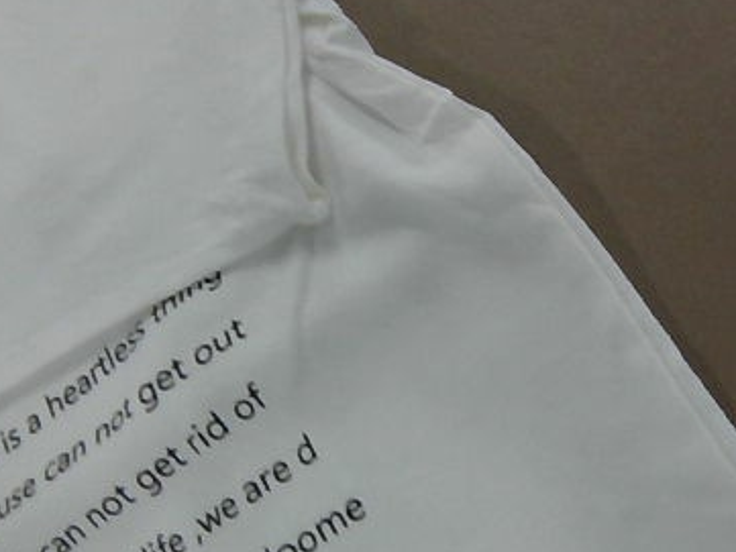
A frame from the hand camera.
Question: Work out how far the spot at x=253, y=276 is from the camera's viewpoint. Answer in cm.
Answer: Around 28.9 cm.

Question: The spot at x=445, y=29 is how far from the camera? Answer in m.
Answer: Around 0.276 m.

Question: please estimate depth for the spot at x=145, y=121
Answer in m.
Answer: Around 0.310 m.

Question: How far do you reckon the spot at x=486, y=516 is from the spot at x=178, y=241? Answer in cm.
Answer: Around 12.8 cm.

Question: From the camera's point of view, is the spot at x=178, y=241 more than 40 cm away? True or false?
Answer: False.

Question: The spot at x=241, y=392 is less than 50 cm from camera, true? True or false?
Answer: True.

